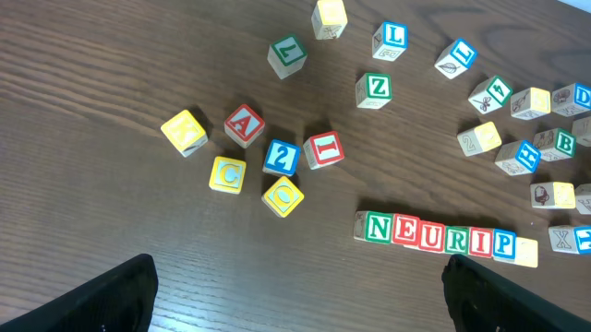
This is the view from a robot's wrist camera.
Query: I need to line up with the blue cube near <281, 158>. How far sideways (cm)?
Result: 1.5 centimetres to the left
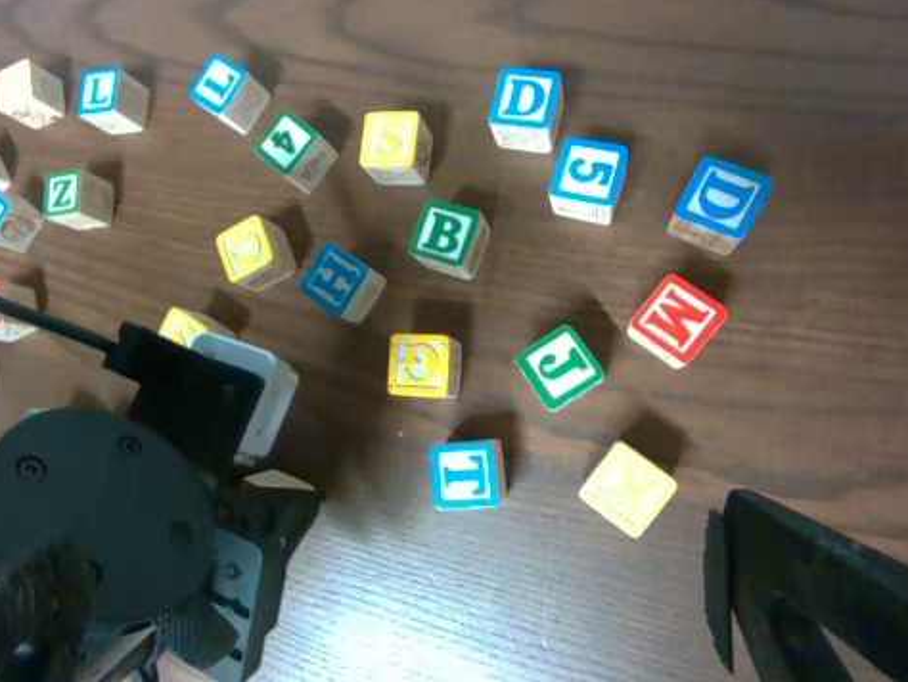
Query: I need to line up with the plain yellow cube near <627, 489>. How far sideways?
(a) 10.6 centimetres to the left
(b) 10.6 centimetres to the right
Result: (b) 10.6 centimetres to the right
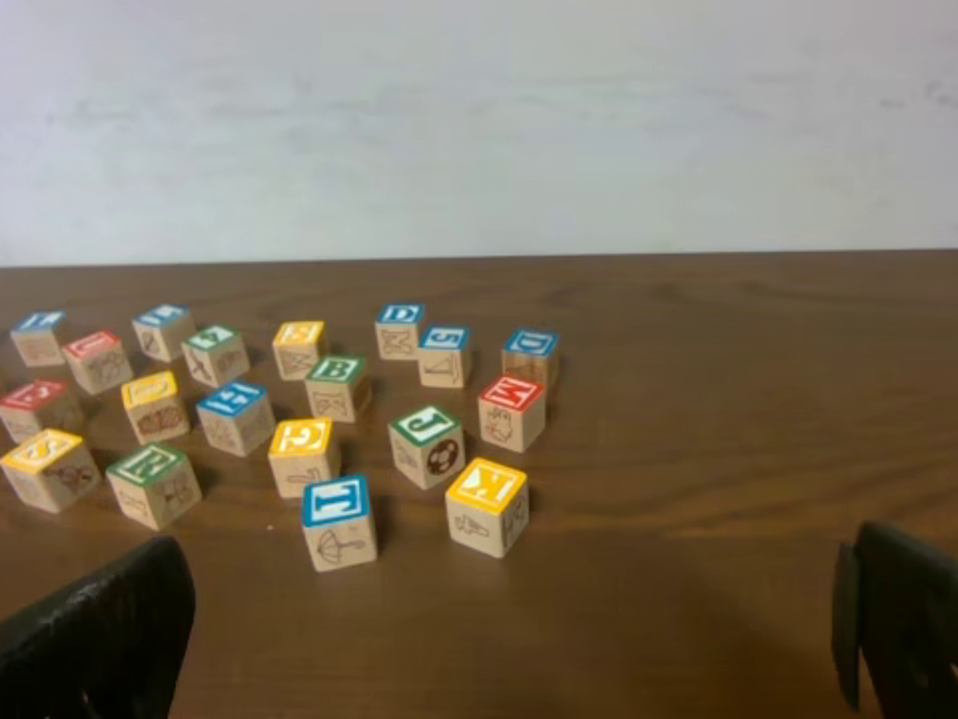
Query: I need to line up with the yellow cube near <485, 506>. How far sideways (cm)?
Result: 1.1 centimetres to the left
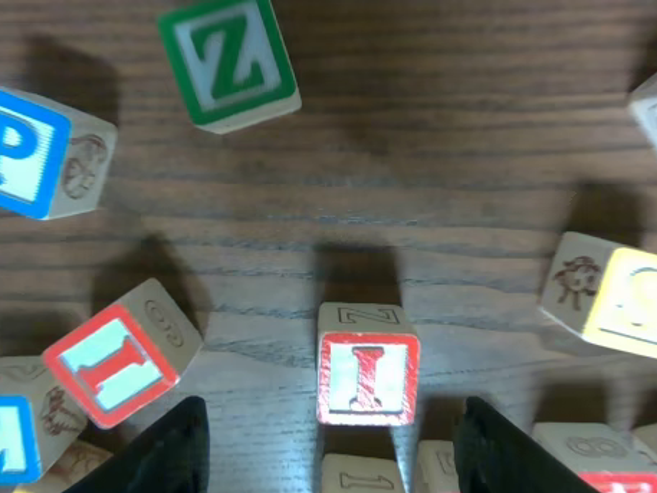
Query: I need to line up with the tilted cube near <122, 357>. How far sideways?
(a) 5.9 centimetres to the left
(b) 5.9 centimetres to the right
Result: (a) 5.9 centimetres to the left
